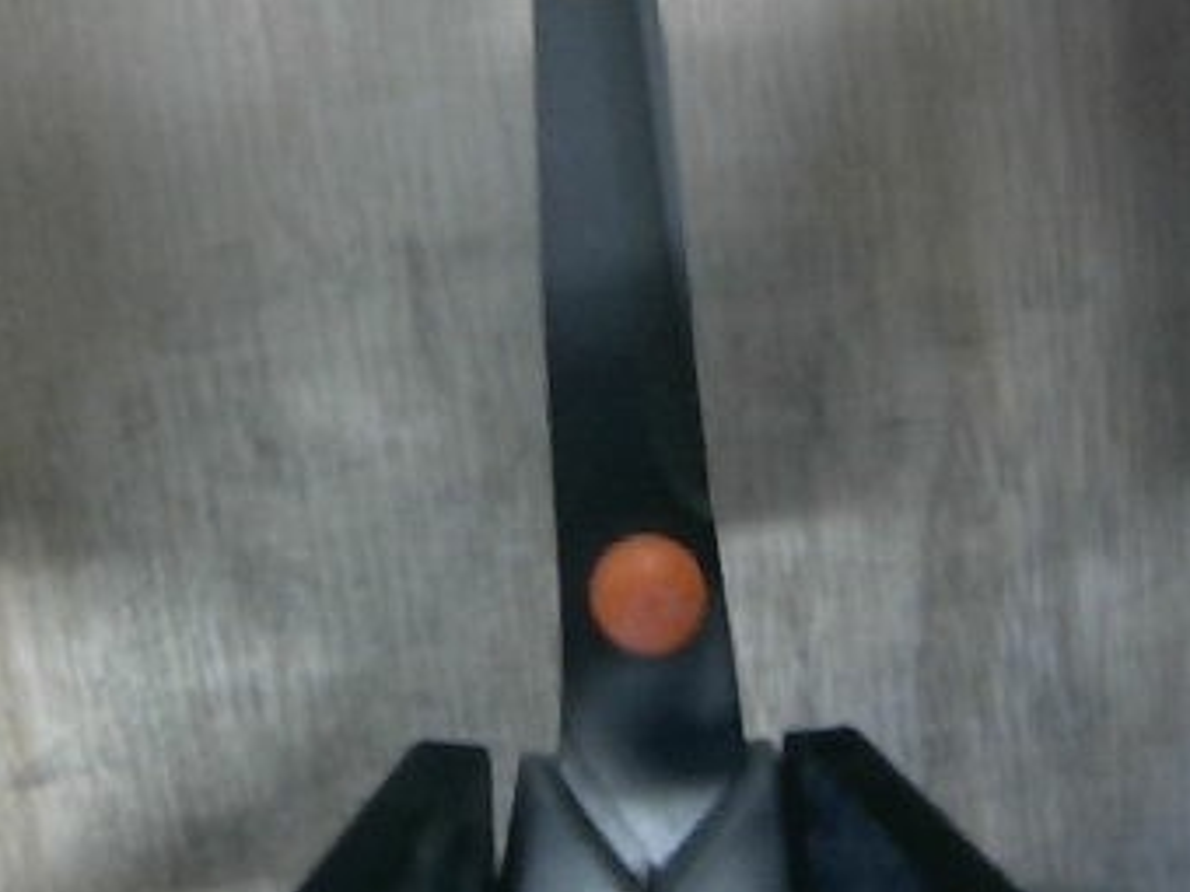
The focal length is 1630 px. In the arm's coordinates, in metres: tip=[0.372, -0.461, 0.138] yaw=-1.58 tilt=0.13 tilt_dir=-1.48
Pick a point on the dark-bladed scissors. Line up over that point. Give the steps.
Dark-bladed scissors: pixel (607, 288)
Going straight down, the gripper lands at: (629, 811)
Offset right in the image ≈ -0.005 m
Offset up in the image ≈ 0.055 m
Image right, in the arm's axes = (cos(yaw), sin(yaw)) = (cos(-1.58), sin(-1.58)) = (-0.009, -1.000)
Image up, in the arm's axes = (-sin(yaw), cos(yaw)) = (1.000, -0.009)
Move = offset right × image right + offset up × image up = -0.005 × (-0.009, -1.000) + 0.055 × (1.000, -0.009) = (0.055, 0.005) m
New position = tip + move = (0.372, -0.461) + (0.055, 0.005) = (0.427, -0.456) m
Distance to move = √(0.055² + 0.005²) = 0.055 m
Lined up to begin with (within 0.02 m)? 0.055 ≥ 0.02, so no
